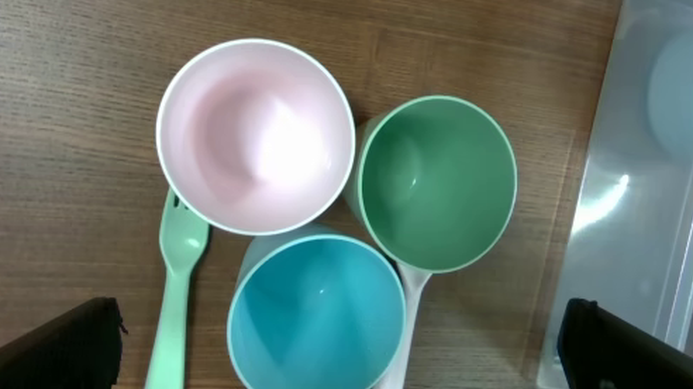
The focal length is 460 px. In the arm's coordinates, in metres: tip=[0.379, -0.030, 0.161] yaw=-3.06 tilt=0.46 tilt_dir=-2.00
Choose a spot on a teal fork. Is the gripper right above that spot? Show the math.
Teal fork: at (183, 227)
Spot straight below the gripper: (287, 229)
Gap right in the image ≈ -0.047 m
Gap up in the image ≈ -0.013 m
Image right, in the arm's axes = (cos(yaw), sin(yaw)) = (cos(-3.06), sin(-3.06)) = (-0.997, -0.082)
Image up, in the arm's axes = (-sin(yaw), cos(yaw)) = (0.082, -0.997)
Move = gap right * image right + gap up * image up = -0.047 * (-0.997, -0.082) + (-0.013) * (0.082, -0.997) = (0.046, 0.017) m
Goal = tip + move = (0.379, -0.030) + (0.046, 0.017) = (0.425, -0.013) m
Distance to move = sqrt(0.046^2 + 0.017^2) = 0.049 m
Lined up (within 0.02 m)? 0.049 >= 0.02, so no
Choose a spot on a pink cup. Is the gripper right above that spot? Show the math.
Pink cup: at (255, 124)
Spot straight below the gripper: (287, 229)
Gap right in the image ≈ -0.009 m
Gap up in the image ≈ 0.043 m
Image right, in the arm's axes = (cos(yaw), sin(yaw)) = (cos(-3.06), sin(-3.06)) = (-0.997, -0.082)
Image up, in the arm's axes = (-sin(yaw), cos(yaw)) = (0.082, -0.997)
Move = gap right * image right + gap up * image up = -0.009 * (-0.997, -0.082) + 0.043 * (0.082, -0.997) = (0.012, -0.042) m
Goal = tip + move = (0.379, -0.030) + (0.012, -0.042) = (0.391, -0.072) m
Distance to move = sqrt(0.012^2 + (-0.042)^2) = 0.044 m
Lined up (within 0.02 m)? 0.044 >= 0.02, so no
